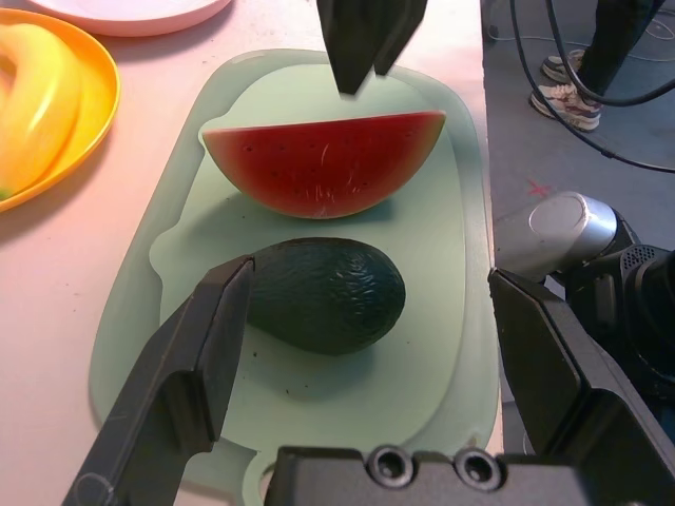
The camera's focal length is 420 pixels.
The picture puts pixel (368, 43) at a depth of 8.3 inches.
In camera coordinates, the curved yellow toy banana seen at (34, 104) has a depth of 10.6 inches.
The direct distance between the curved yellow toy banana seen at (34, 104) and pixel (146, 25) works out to 4.6 inches.
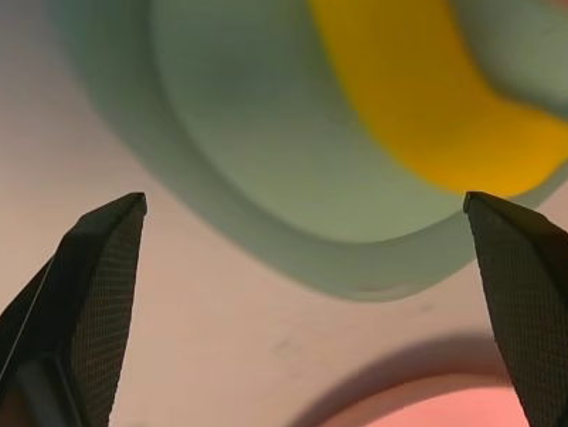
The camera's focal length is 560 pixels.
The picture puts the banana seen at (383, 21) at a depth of 7.0 inches.
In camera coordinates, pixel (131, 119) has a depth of 6.9 inches.
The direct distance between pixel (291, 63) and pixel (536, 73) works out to 3.9 inches.
